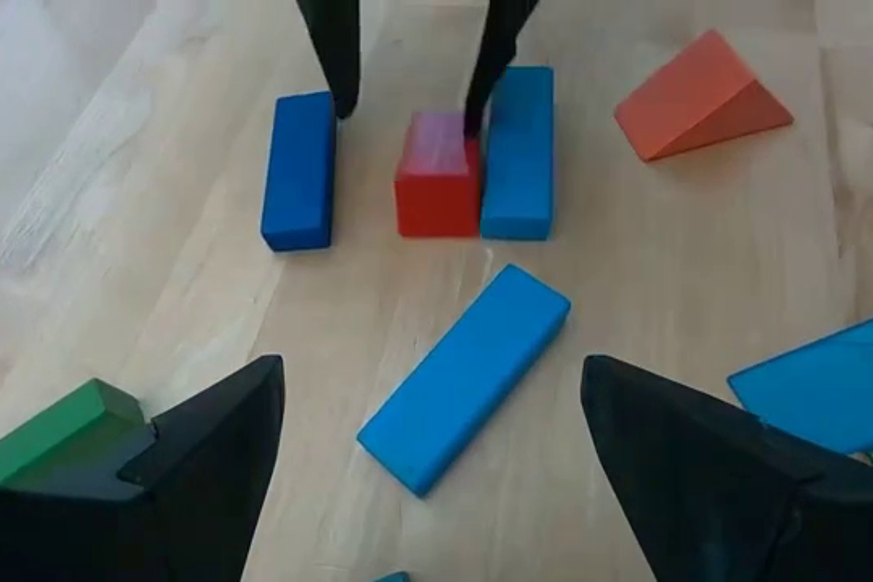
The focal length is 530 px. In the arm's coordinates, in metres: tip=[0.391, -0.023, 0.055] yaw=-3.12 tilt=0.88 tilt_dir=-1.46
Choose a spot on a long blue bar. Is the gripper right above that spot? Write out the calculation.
Long blue bar: pixel (464, 377)
Where the gripper would land: (434, 446)
Gap right in the image ≈ 0.010 m
Gap up in the image ≈ 0.020 m
Image right, in the arm's axes = (cos(yaw), sin(yaw)) = (cos(-3.12), sin(-3.12)) = (-1.000, -0.022)
Image up, in the arm's axes = (-sin(yaw), cos(yaw)) = (0.022, -1.000)
Move = gap right * image right + gap up * image up = 0.010 * (-1.000, -0.022) + 0.020 * (0.022, -1.000) = (-0.010, -0.020) m
Target = tip + move = (0.391, -0.023) + (-0.010, -0.020) = (0.381, -0.043) m
Length of the move = sqrt((-0.010)^2 + (-0.020)^2) = 0.022 m
Lined up (within 0.02 m)? 0.022 >= 0.02, so no
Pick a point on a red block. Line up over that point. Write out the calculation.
Red block: pixel (438, 172)
Where the gripper would land: (434, 446)
Gap right in the image ≈ 0.007 m
Gap up in the image ≈ 0.090 m
Image right, in the arm's axes = (cos(yaw), sin(yaw)) = (cos(-3.12), sin(-3.12)) = (-1.000, -0.022)
Image up, in the arm's axes = (-sin(yaw), cos(yaw)) = (0.022, -1.000)
Move = gap right * image right + gap up * image up = 0.007 * (-1.000, -0.022) + 0.090 * (0.022, -1.000) = (-0.005, -0.090) m
Target = tip + move = (0.391, -0.023) + (-0.005, -0.090) = (0.386, -0.113) m
Length of the move = sqrt((-0.005)^2 + (-0.090)^2) = 0.090 m
Lined up to begin with (within 0.02 m)? 0.090 >= 0.02, so no
